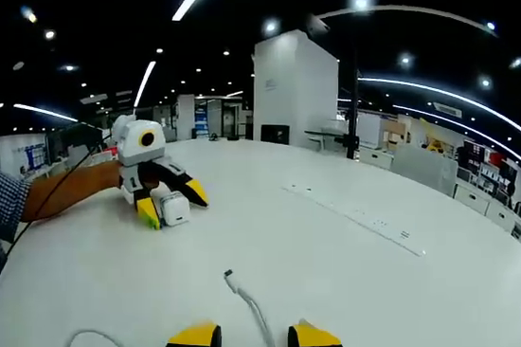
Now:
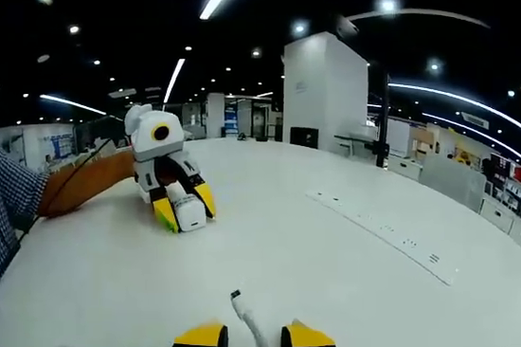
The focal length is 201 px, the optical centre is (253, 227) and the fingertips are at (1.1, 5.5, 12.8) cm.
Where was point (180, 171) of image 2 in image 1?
[166, 172]
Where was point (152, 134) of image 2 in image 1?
[140, 140]
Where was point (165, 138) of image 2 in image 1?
[151, 144]
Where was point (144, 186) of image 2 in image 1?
[128, 187]
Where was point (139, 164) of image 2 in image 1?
[125, 168]
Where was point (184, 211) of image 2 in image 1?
[169, 207]
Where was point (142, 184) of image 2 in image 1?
[127, 186]
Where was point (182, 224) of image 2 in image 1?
[167, 218]
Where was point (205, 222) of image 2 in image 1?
[189, 217]
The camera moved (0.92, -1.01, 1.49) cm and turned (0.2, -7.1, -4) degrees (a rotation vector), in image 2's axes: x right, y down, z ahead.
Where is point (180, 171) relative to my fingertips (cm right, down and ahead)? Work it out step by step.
Match in image 1: (166, 172)
Lens distortion: too large to triangulate
Depth ≈ 28.2 cm
Right of the camera ≈ -11.0 cm
Down from the camera ≈ -8.6 cm
Offset = (right, down, depth) - fingertips = (-11.0, -8.6, 28.2) - (1.1, 5.5, 12.8) = (-12.1, -14.1, 15.4) cm
Between the fingers? no
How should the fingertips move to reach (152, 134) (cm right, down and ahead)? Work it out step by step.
Match in image 1: (140, 140)
Lens distortion: too large to triangulate
Depth ≈ 23.2 cm
Right of the camera ≈ -13.9 cm
Down from the camera ≈ -13.0 cm
Offset = (right, down, depth) - fingertips = (-13.9, -13.0, 23.2) - (1.1, 5.5, 12.8) = (-15.0, -18.5, 10.4) cm
Between the fingers? no
